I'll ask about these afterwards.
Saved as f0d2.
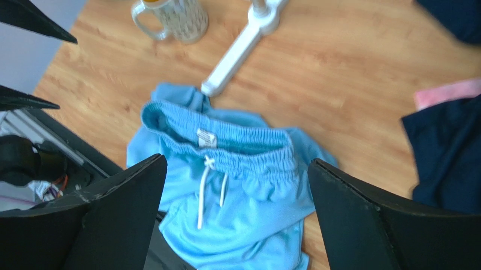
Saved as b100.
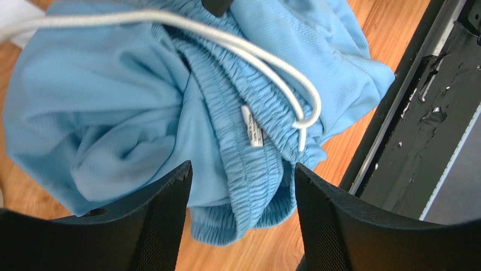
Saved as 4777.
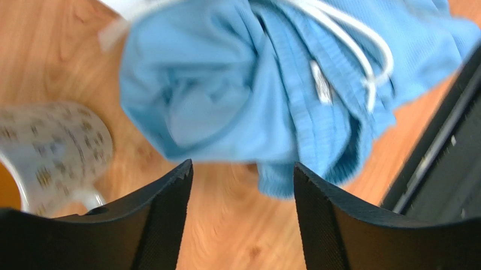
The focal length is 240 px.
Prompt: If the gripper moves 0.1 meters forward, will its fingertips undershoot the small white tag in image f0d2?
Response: Yes

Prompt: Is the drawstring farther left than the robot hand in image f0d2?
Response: Yes

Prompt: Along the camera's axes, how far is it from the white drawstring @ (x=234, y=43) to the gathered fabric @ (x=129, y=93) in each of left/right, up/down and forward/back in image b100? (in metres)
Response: left: 0.063, down: 0.037 and back: 0.019

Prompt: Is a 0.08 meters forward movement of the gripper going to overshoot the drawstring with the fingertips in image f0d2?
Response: No

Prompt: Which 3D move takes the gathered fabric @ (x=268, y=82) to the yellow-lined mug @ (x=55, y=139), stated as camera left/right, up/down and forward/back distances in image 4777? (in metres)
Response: left: 0.146, down: 0.042 and back: 0.020

